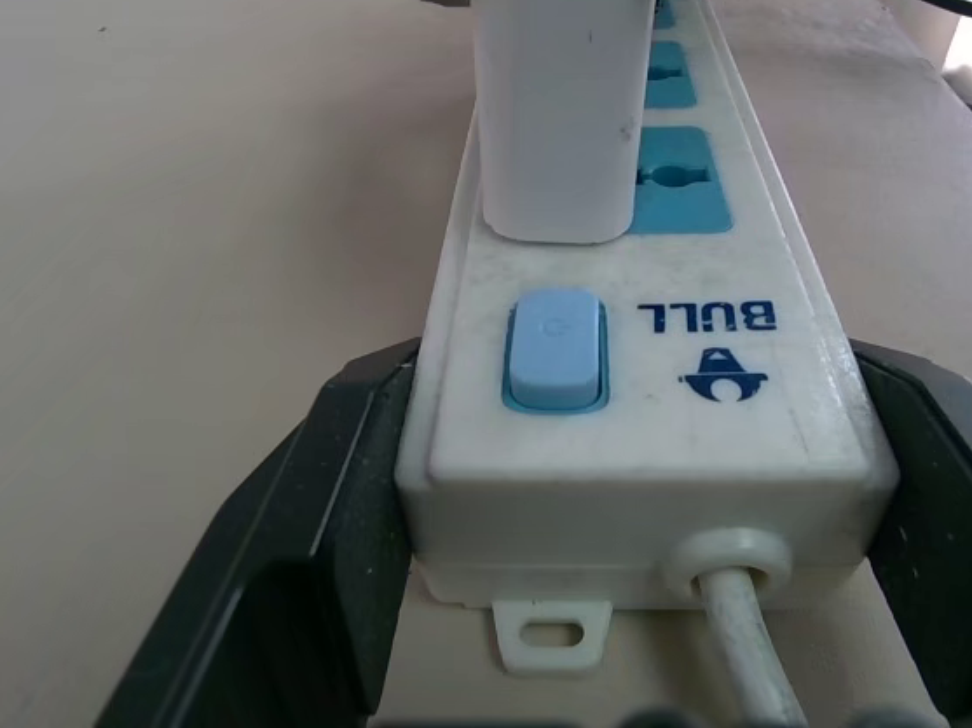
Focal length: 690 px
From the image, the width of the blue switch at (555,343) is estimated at 1.2 cm.
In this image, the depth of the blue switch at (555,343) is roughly 8.6 cm.
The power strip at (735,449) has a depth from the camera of 7.8 cm.
